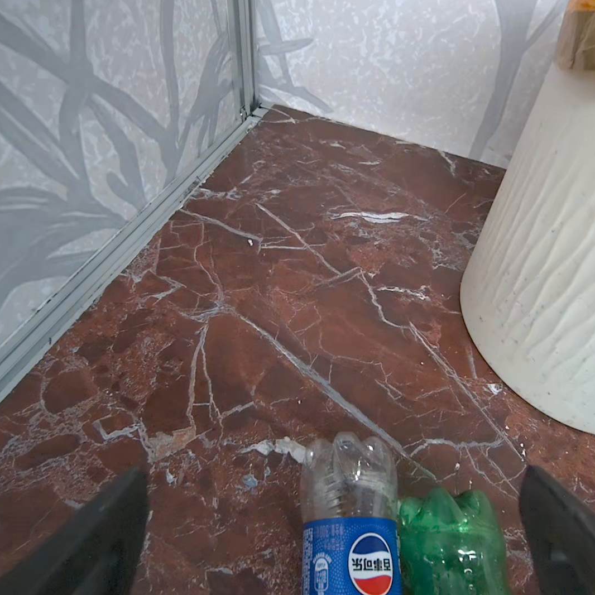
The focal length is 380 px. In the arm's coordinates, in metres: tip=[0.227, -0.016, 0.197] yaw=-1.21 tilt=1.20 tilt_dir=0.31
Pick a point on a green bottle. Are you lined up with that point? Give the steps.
Green bottle: at (447, 547)
Spot straight below the gripper: (291, 582)
Gap right in the image ≈ 0.086 m
Gap up in the image ≈ 0.009 m
Image right, in the arm's axes = (cos(yaw), sin(yaw)) = (cos(-1.21), sin(-1.21)) = (0.353, -0.936)
Image up, in the arm's axes = (-sin(yaw), cos(yaw)) = (0.936, 0.353)
Move = gap right × image right + gap up × image up = 0.086 × (0.353, -0.936) + 0.009 × (0.936, 0.353) = (0.039, -0.077) m
New position = tip + move = (0.227, -0.016) + (0.039, -0.077) = (0.266, -0.093) m
Distance to move = √(0.039² + (-0.077)²) = 0.086 m
Lined up (within 0.02 m)? 0.086 ≥ 0.02, so no
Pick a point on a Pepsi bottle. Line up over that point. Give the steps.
Pepsi bottle: at (349, 558)
Spot straight below the gripper: (291, 582)
Gap right in the image ≈ 0.027 m
Gap up in the image ≈ 0.005 m
Image right, in the arm's axes = (cos(yaw), sin(yaw)) = (cos(-1.21), sin(-1.21)) = (0.353, -0.936)
Image up, in the arm's axes = (-sin(yaw), cos(yaw)) = (0.936, 0.353)
Move = gap right × image right + gap up × image up = 0.027 × (0.353, -0.936) + 0.005 × (0.936, 0.353) = (0.014, -0.024) m
New position = tip + move = (0.227, -0.016) + (0.014, -0.024) = (0.241, -0.040) m
Distance to move = √(0.014² + (-0.024)²) = 0.028 m
Lined up before the move (within 0.02 m)? 0.028 ≥ 0.02, so no
